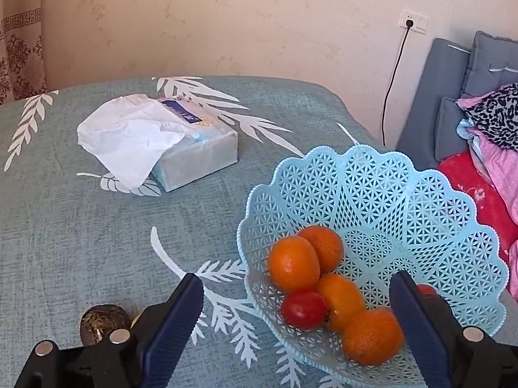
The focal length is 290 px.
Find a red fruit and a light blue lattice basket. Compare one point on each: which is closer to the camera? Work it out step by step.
Red fruit: pixel (303, 310), depth ≈ 16.6 cm
Light blue lattice basket: pixel (398, 217), depth ≈ 27.9 cm
Depths: 16.6 < 27.9
Answer: red fruit
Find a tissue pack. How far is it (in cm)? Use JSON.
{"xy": [194, 157], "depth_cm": 27.1}
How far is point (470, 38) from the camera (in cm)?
127.6
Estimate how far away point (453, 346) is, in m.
0.066
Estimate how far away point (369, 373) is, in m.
0.144
